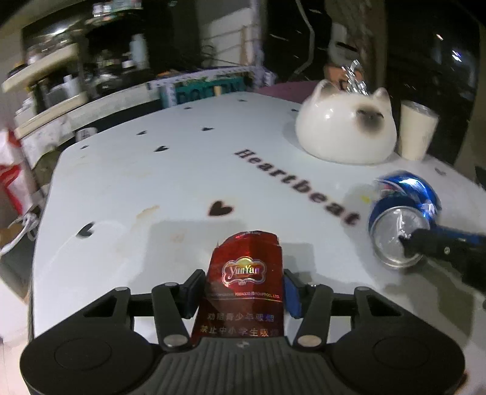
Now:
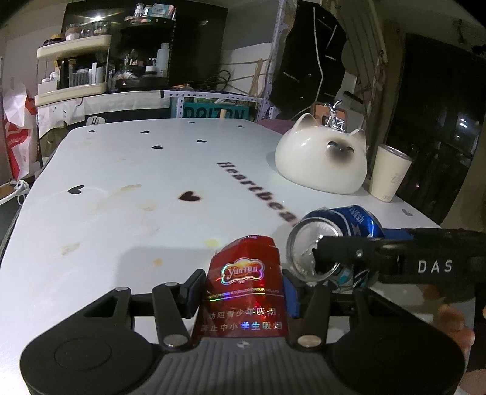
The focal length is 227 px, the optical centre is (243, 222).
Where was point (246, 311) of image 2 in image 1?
hidden
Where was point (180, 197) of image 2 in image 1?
[210, 213]
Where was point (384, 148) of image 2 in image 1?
[409, 106]
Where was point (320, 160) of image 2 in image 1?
[350, 132]
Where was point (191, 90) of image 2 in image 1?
[178, 74]
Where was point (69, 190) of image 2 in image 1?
[80, 233]
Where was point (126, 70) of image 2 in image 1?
[102, 73]
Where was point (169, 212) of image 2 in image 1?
[204, 237]
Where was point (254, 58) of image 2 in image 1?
[236, 27]
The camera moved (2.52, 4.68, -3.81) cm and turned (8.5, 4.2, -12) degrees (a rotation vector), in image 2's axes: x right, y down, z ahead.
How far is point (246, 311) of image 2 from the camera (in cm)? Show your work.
Same point in image 1: hidden, so can't triangulate
Depth by eye ≈ 11.6 cm
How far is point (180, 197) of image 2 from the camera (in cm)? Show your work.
Same point in image 1: (210, 213)
Lens distortion: small
Corrected for the turn = (210, 213) rotated by (-8.5, -4.2, 12) degrees = (192, 238)
Shift in y = 238 - 197 = 41 px
Pixels from centre = 238 - 222 = 16 px
Depth = (focal length × move down - pixels from centre × move ahead) / shift = (227 × 4.68 - 16 × (-3.81)) / 41 = (1062.36 - (-60.96)) / 41 = 1123.32 / 41 = 27.4 cm
